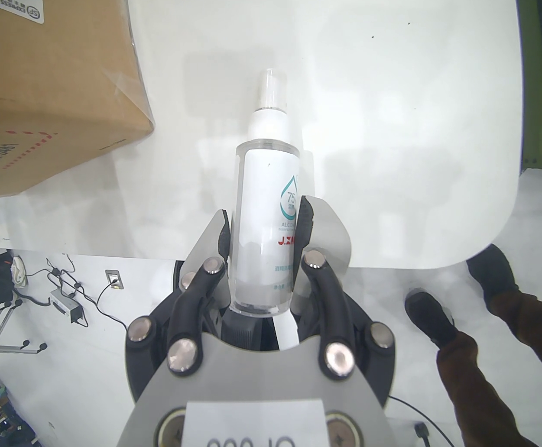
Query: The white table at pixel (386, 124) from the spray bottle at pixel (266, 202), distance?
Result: about 8.7 cm
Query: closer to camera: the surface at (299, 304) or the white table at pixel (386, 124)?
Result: the surface at (299, 304)
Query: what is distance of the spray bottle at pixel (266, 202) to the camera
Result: about 10.7 cm
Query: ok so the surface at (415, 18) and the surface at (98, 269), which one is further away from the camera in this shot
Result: the surface at (98, 269)
